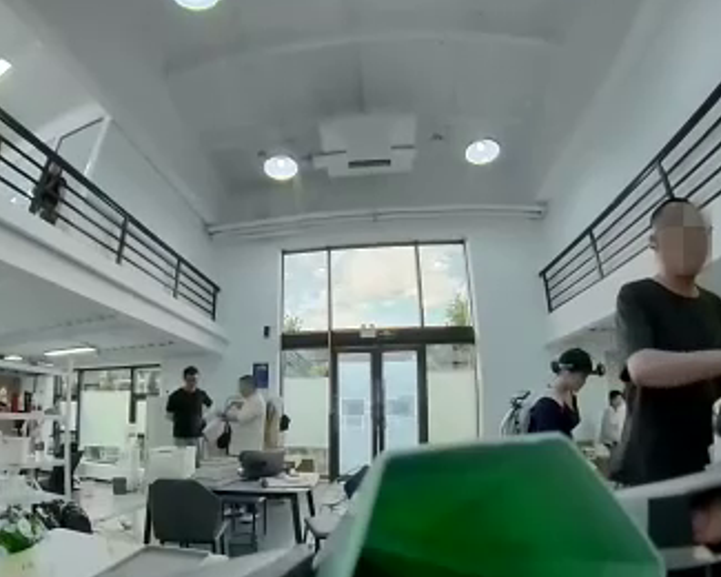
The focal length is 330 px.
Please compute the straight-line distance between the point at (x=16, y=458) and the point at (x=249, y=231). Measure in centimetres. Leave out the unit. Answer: 532.4
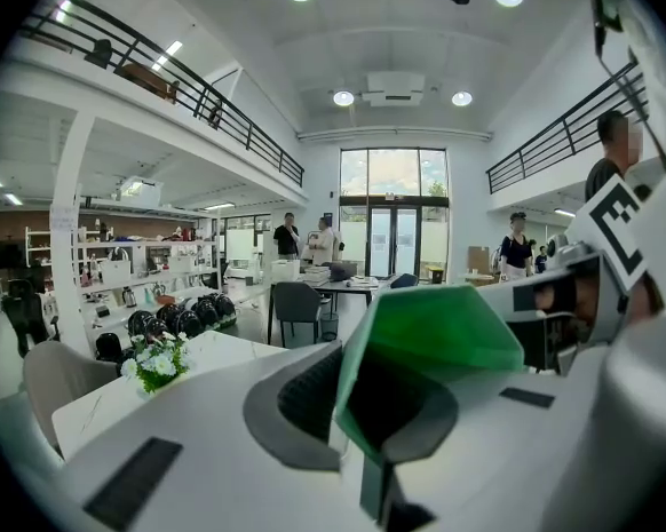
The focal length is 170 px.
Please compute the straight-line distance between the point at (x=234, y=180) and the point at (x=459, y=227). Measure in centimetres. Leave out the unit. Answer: 613.7
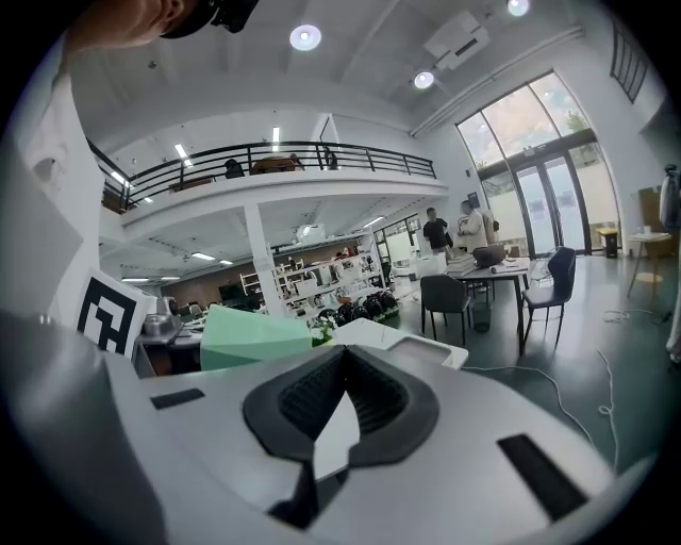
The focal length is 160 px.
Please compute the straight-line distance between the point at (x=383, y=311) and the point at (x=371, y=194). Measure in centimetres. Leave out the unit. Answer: 233.2
